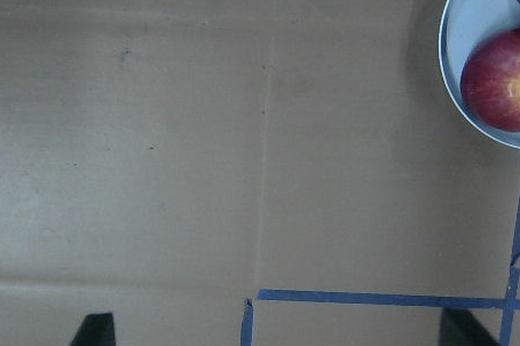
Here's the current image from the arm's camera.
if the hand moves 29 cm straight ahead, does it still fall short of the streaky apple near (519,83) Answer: No
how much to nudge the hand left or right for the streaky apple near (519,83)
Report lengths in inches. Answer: 7.6 to the right
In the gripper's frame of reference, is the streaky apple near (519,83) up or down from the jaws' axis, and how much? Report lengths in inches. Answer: 2.9 up
